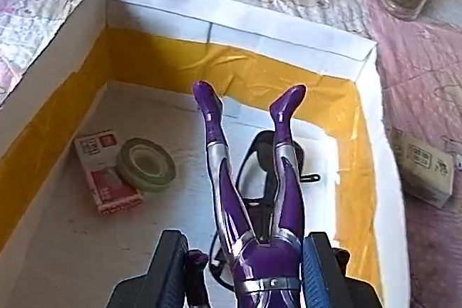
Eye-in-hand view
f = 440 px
Taking the box at (16, 244) as the reference point, is the tape roll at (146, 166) to the right or to the left in the picture?
right
is the tape roll more than 2 cm across
yes
To bring the tape roll over to the box at (16, 244), does the robot need to move it down or up in the image?
down
